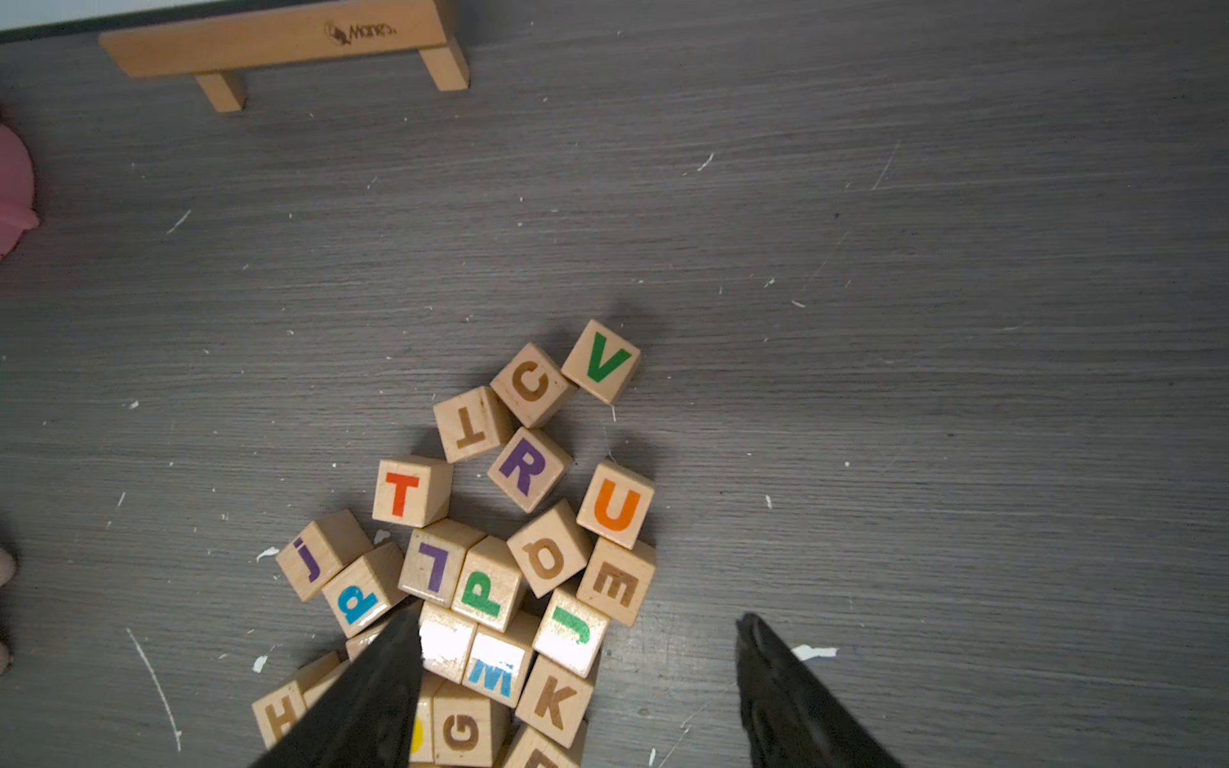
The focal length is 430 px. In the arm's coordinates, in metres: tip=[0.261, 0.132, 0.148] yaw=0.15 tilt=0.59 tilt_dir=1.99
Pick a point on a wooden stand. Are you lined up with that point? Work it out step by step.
Wooden stand: pixel (207, 49)
Where the gripper would land: (640, 529)
Gap right in the image ≈ -0.226 m
Gap up in the image ≈ 0.229 m
Image right, in the arm's axes = (cos(yaw), sin(yaw)) = (cos(0.15), sin(0.15)) = (0.989, 0.149)
Image up, in the arm's axes = (-sin(yaw), cos(yaw)) = (-0.149, 0.989)
Move = gap right × image right + gap up × image up = -0.226 × (0.989, 0.149) + 0.229 × (-0.149, 0.989) = (-0.258, 0.193) m
Goal = tip + move = (0.261, 0.132) + (-0.258, 0.193) = (0.003, 0.325) m
Length of the move = √((-0.258)² + 0.193²) = 0.322 m
Lined up (within 0.02 m)? 0.322 ≥ 0.02, so no
